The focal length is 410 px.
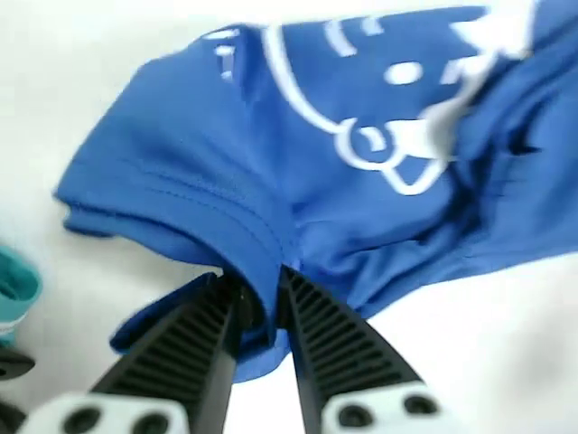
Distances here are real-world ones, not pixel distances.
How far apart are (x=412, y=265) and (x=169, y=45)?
13.3cm

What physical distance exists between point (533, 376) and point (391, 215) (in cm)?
13.5

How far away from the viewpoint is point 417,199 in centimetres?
17.0

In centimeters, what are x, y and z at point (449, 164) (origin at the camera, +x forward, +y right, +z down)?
(16.9, 6.9, -2.0)

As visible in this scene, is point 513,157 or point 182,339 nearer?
point 182,339

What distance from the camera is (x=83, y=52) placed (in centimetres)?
15.8

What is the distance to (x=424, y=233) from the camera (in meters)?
0.177

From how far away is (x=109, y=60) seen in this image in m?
0.159

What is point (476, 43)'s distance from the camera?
153mm

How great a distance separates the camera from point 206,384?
0.083 m

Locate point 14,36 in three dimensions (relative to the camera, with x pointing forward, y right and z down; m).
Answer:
(0.156, -0.101, -0.067)

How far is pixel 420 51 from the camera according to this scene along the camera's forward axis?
15.2 centimetres

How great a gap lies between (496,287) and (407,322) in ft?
0.147

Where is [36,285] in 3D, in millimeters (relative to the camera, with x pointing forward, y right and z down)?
(195, -115, 35)

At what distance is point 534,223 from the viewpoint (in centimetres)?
16.9

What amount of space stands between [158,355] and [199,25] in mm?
120

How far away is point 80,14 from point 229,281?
116mm

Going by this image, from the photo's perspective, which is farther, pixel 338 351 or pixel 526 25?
pixel 526 25

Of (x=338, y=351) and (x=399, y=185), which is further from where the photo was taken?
(x=399, y=185)

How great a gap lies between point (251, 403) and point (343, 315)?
15.6 centimetres

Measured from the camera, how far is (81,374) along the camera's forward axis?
0.738 ft
